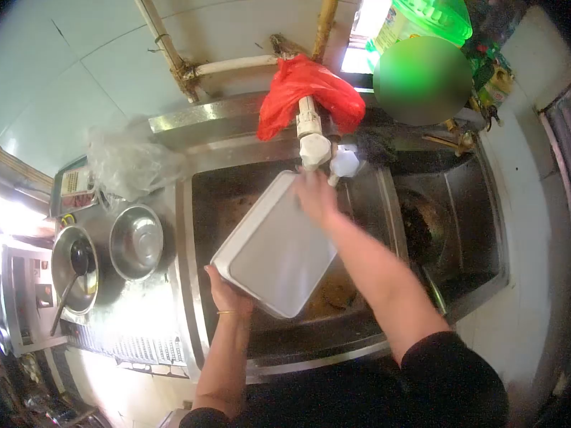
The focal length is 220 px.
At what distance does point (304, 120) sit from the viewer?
1.079 feet

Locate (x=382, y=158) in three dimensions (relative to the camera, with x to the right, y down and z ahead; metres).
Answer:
(0.272, -0.154, 0.561)

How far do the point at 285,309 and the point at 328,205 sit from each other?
23.9 centimetres

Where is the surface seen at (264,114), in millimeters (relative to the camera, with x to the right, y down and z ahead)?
(-39, -192, 393)

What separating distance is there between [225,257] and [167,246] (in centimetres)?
20.0

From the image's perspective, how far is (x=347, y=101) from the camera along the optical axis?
38.0 cm

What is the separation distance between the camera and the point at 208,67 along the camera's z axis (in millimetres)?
364

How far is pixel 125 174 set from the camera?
42.1cm

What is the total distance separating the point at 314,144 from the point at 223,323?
0.354m

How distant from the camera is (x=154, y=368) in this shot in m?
1.010

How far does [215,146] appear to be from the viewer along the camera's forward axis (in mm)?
554

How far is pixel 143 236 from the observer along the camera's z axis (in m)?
0.501

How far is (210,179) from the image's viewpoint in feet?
2.391

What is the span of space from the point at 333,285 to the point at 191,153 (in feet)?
1.983

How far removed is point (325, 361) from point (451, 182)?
0.908m

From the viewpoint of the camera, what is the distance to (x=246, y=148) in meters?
0.576

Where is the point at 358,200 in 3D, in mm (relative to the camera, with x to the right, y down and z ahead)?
(248, -47, 725)
